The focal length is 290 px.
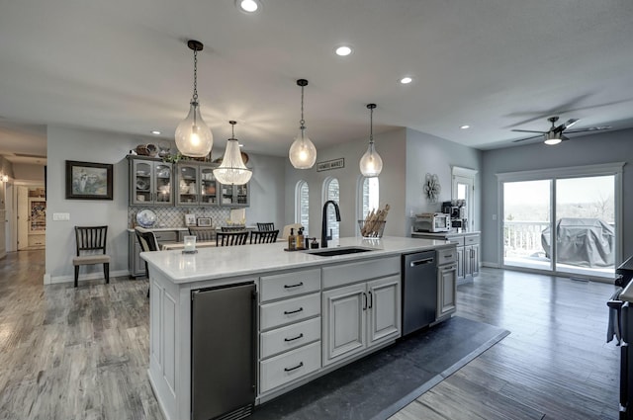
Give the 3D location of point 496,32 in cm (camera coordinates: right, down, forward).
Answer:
(137, -136, 225)

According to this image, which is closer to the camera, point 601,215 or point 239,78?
point 239,78

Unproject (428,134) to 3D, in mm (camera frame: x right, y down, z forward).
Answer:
(2058, -1378, 5402)

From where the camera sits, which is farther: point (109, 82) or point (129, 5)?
point (109, 82)

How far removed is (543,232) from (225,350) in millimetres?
6774

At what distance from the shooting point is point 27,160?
826 cm

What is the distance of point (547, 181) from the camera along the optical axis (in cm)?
596

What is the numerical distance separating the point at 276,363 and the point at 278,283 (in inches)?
20.1

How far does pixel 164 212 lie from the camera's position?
5.98 metres

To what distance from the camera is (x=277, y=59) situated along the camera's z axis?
2707mm

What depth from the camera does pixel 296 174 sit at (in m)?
7.44

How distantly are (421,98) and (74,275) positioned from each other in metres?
5.97

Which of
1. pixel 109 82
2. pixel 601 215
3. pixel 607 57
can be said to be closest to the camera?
pixel 607 57

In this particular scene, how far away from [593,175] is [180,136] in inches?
269

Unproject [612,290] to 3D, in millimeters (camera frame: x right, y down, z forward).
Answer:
(4669, 1263, 4645)

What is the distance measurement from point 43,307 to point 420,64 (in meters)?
5.30

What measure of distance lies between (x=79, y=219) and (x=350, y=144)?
17.0ft

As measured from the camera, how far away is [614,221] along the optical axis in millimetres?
5176

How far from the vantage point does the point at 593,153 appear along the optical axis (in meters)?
5.37

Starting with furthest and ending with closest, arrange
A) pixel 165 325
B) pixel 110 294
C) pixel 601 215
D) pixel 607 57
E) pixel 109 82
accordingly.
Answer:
pixel 601 215 > pixel 110 294 > pixel 109 82 > pixel 607 57 > pixel 165 325

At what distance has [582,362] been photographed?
2.49m

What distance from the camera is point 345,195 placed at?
240 inches

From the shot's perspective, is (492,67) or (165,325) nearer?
(165,325)
